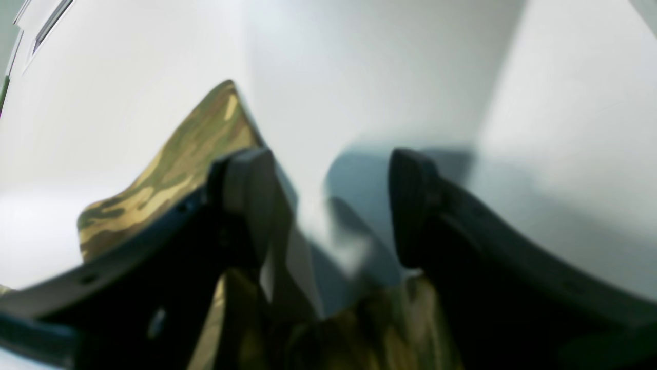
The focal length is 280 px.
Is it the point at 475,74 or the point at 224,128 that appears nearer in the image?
the point at 475,74

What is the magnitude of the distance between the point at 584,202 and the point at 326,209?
88 millimetres

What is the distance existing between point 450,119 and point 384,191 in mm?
36

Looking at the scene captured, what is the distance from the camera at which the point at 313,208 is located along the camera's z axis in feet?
0.42

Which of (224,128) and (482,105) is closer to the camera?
(482,105)

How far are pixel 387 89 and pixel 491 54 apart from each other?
3.9 cm

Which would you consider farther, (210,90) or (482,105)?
(210,90)

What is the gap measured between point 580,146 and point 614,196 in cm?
1.7

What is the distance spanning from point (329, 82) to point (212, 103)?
0.08m

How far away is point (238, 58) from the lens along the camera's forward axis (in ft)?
0.54

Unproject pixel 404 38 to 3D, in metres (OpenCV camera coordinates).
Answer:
(0.031, -0.061, 0.117)

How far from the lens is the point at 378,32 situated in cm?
12.3

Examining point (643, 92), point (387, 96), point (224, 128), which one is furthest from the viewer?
point (224, 128)

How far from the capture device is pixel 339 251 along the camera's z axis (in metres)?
0.12

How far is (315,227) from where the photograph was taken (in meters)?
0.13

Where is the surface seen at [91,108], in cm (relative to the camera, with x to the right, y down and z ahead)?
(-22.0, -7.1, 25.8)

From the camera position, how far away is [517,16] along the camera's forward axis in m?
0.10

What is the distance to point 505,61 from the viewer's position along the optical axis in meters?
0.10

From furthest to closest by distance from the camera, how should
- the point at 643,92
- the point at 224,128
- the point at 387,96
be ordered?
the point at 224,128
the point at 387,96
the point at 643,92

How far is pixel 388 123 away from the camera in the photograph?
0.378 feet

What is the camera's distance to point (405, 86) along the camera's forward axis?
114mm

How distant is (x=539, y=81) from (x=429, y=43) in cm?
4.2

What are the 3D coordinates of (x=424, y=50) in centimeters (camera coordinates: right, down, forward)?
(3.8, -5.4, 11.2)
